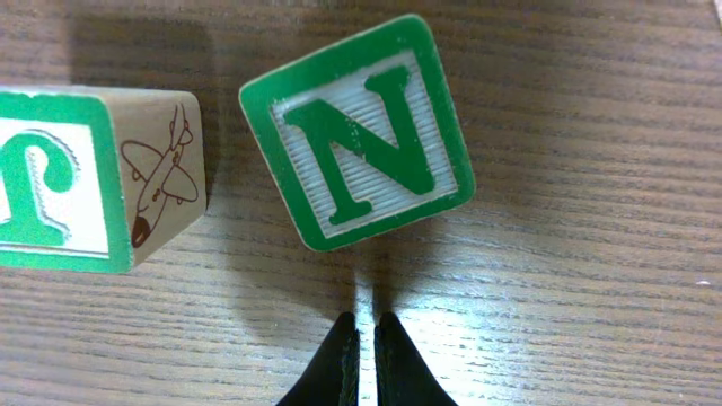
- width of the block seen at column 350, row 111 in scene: 1.2 in.
